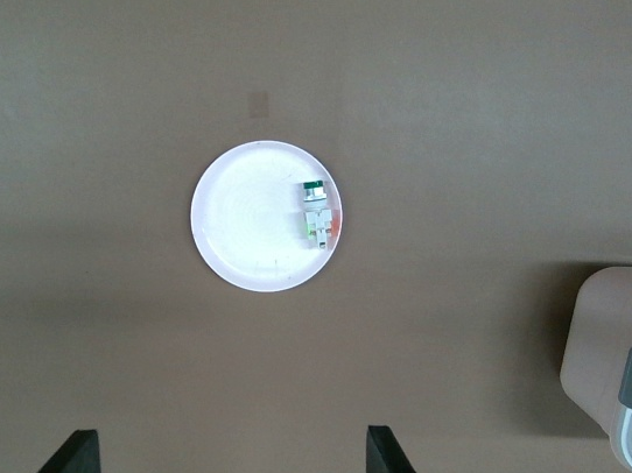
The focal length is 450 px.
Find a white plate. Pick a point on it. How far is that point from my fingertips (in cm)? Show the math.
Where the fingertips would meet: at (236, 436), depth ≈ 16.4 cm
White plate: at (252, 240), depth ≈ 57.2 cm
Ahead = object depth - fingertip depth = 57.2 - 16.4 = 40.8 cm
Right of the fingertips ≈ -0.5 cm
Down from the fingertips ≈ -9.4 cm
Total distance = sqrt(ahead^2 + right^2 + down^2) = sqrt(40.8^2 + (-0.5)^2 + (-9.4)^2) = 41.9 cm
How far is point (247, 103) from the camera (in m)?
0.539
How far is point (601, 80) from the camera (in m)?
0.541
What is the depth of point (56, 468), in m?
0.122
